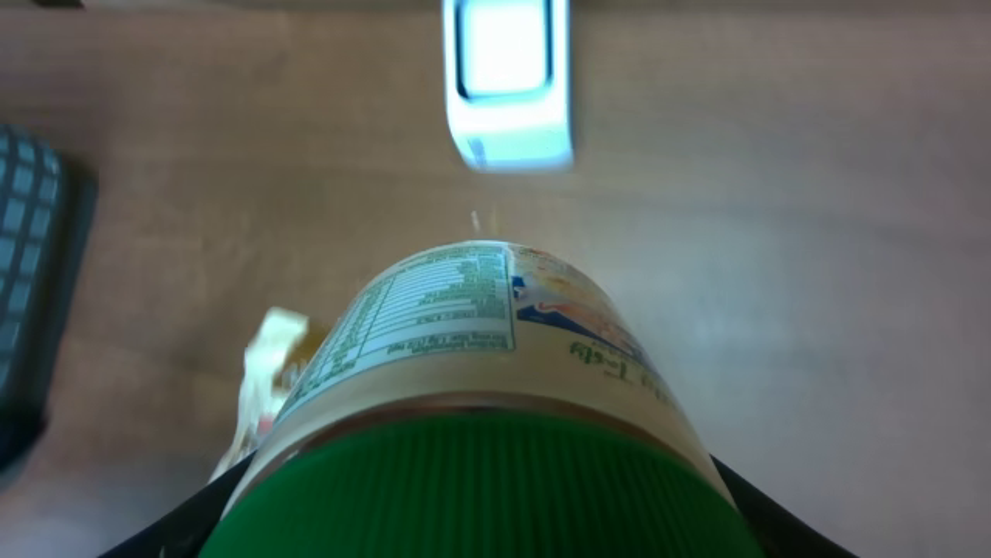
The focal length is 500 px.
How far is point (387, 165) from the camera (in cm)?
44.9
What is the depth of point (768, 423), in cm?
32.8
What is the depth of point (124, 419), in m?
0.47
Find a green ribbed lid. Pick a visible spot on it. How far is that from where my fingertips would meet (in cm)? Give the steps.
Where the fingertips would meet: at (490, 461), depth ≈ 9.5 cm
Green ribbed lid: at (497, 482), depth ≈ 5.0 cm
Ahead = object depth − fingertip depth = 5.0 − 9.5 = -4.5 cm
Right of the fingertips ≈ 0.1 cm
Down from the fingertips ≈ -1.4 cm
Total distance = √(ahead² + right² + down²) = √((-4.5)² + 0.1² + (-1.4)²) = 4.7 cm
